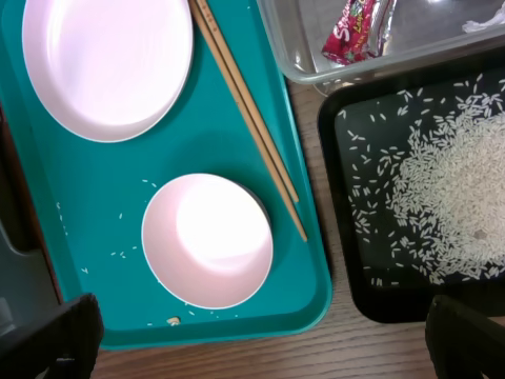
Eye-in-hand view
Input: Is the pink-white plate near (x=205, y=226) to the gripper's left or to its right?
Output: Easy: left.
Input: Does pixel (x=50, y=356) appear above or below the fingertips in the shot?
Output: In the shot, pixel (x=50, y=356) is below the fingertips.
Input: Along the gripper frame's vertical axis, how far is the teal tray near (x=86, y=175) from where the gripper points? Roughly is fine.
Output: The gripper's vertical error to the teal tray near (x=86, y=175), expressed in its own frame, is 3in down.
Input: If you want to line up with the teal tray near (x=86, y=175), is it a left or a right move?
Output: That's left.
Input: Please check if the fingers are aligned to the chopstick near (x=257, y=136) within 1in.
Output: Yes.
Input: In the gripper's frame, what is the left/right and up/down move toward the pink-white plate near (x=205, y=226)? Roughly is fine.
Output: It's 2in to the left and 4in down in the gripper's frame.
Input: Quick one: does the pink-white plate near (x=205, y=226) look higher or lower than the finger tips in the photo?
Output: In the photo, the pink-white plate near (x=205, y=226) appears higher than the finger tips.
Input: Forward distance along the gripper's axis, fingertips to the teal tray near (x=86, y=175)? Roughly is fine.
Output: 10in or so.
